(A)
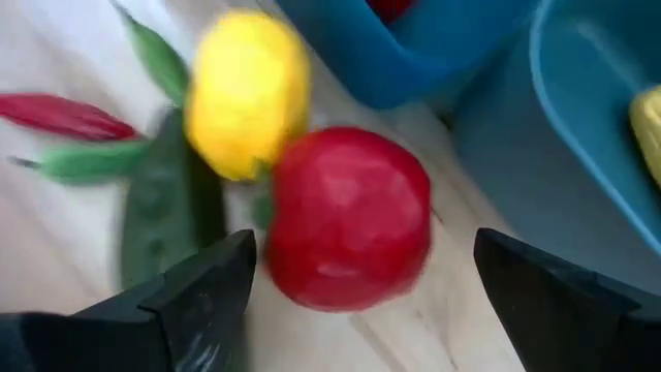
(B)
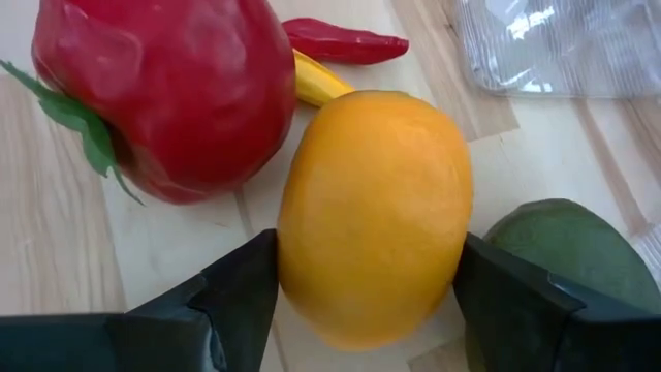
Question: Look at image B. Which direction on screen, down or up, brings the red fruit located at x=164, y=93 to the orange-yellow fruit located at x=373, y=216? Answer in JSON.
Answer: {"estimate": "down"}

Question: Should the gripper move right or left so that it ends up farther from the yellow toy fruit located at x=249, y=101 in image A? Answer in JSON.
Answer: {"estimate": "right"}

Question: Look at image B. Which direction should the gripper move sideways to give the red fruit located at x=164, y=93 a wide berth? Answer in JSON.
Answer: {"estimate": "right"}

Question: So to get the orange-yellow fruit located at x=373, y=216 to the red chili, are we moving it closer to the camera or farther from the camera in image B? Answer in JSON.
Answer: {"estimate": "farther"}

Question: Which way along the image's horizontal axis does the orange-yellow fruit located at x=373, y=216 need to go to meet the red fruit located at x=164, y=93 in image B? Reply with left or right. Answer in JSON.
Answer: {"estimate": "left"}

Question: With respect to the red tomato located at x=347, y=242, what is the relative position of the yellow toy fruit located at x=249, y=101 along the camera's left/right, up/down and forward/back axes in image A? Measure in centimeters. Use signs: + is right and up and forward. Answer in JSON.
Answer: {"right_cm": -3.4, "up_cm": 4.7, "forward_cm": 1.8}

